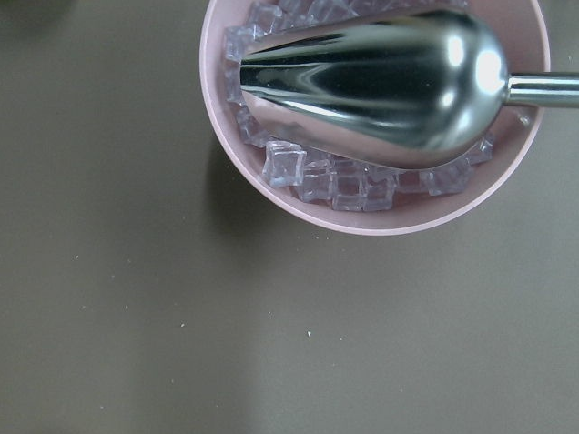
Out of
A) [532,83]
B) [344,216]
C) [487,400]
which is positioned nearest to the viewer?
[532,83]

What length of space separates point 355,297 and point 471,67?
18.4 centimetres

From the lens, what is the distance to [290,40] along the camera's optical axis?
249mm

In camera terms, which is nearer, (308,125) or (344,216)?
(308,125)

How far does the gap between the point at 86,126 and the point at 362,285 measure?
0.250 meters

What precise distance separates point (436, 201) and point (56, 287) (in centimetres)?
28.8

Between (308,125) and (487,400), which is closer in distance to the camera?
(308,125)

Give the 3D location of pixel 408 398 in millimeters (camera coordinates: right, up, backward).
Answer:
(92, -142, -327)

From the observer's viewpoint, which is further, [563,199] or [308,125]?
[563,199]

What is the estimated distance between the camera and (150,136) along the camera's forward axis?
33.2 centimetres

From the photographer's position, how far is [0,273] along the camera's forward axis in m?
0.327

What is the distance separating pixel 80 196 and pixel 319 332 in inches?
8.47

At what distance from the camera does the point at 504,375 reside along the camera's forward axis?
32.8cm

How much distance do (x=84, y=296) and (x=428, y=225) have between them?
261mm

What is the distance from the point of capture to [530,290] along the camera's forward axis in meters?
0.330

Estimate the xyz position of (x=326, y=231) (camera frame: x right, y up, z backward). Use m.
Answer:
(0.029, -0.011, -0.331)

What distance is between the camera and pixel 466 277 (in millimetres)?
330

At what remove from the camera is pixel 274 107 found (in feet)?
0.824

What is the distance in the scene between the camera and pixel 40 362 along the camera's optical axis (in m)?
0.326

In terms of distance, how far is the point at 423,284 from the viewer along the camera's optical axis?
330mm

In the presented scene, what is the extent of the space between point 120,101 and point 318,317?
0.231 meters

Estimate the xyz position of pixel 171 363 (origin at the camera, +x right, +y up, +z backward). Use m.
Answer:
(-0.091, -0.114, -0.327)

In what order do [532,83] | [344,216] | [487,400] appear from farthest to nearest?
[487,400]
[344,216]
[532,83]
